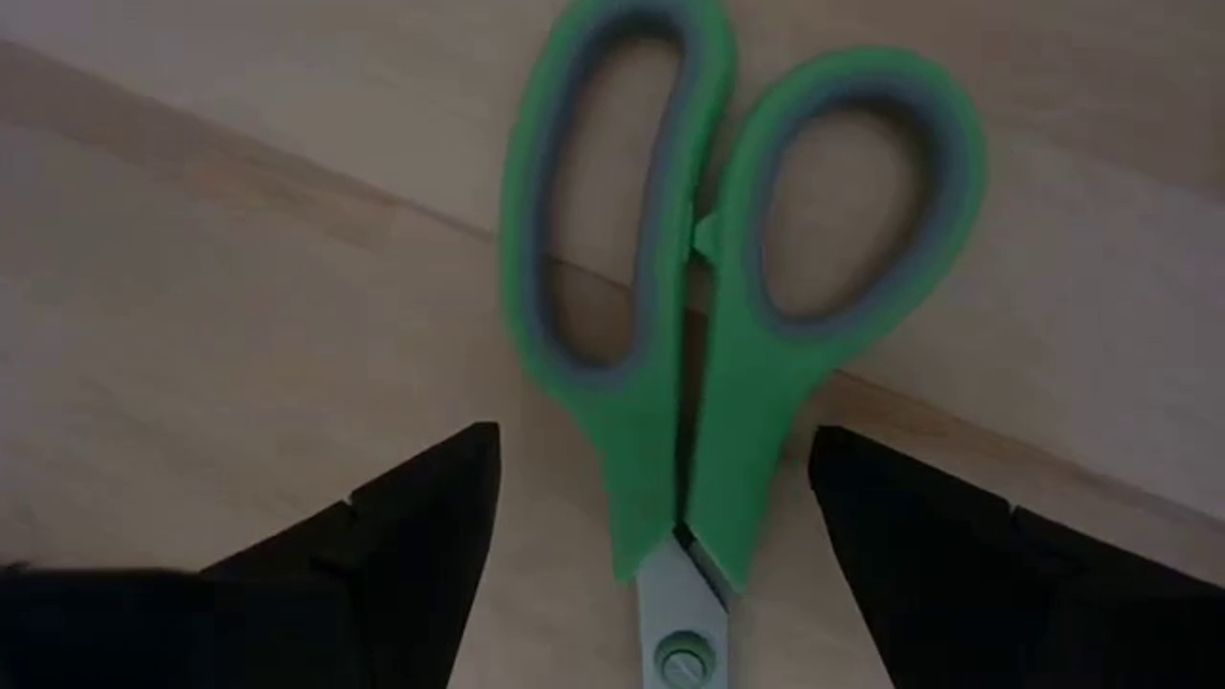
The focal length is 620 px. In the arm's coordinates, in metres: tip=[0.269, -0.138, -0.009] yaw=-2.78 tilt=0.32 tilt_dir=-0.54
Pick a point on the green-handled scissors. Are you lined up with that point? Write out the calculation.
Green-handled scissors: pixel (659, 328)
Where the gripper would land: (674, 458)
Error right in the image ≈ -0.001 m
Error up in the image ≈ 0.024 m
Image right, in the arm's axes = (cos(yaw), sin(yaw)) = (cos(-2.78), sin(-2.78)) = (-0.935, -0.354)
Image up, in the arm's axes = (-sin(yaw), cos(yaw)) = (0.354, -0.935)
Move = error right × image right + error up × image up = -0.001 × (-0.935, -0.354) + 0.024 × (0.354, -0.935) = (0.009, -0.022) m
Target = tip + move = (0.269, -0.138) + (0.009, -0.022) = (0.278, -0.160) m
Length of the move = √(0.009² + (-0.022)²) = 0.024 m
Lined up (within 0.02 m)? 0.024 ≥ 0.02, so no
